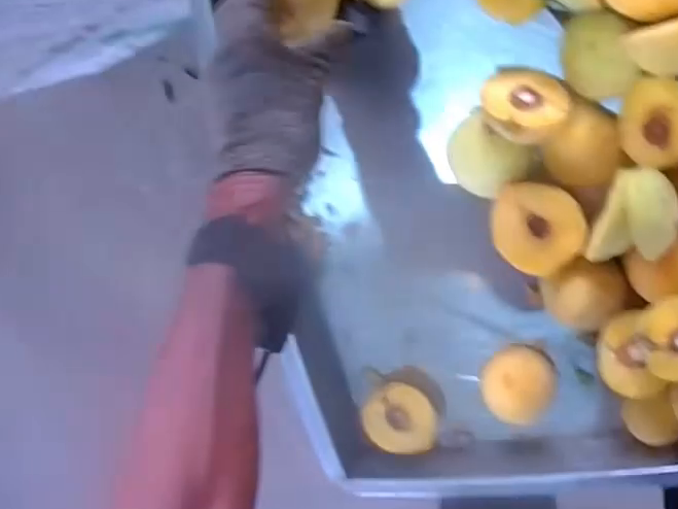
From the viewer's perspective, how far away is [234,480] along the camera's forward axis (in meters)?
0.315

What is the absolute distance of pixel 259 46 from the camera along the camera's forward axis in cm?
37.4

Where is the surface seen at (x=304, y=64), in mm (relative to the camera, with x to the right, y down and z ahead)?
(-26, -118, 389)

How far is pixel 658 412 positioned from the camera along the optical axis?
47.3 cm

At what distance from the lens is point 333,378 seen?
62.8cm

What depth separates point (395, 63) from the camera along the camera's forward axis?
50.6 cm

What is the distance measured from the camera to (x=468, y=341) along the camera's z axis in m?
0.561

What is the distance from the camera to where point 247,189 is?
372mm

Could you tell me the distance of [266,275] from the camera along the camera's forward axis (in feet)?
1.262

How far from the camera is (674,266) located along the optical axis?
422 mm
